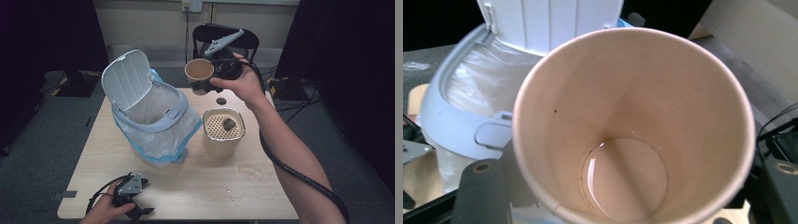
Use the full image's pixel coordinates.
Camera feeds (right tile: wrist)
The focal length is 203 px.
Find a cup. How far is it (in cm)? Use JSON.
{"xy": [631, 116], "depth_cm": 15.2}
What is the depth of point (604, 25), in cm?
24.1
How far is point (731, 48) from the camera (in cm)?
147.5
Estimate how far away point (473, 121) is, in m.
0.176
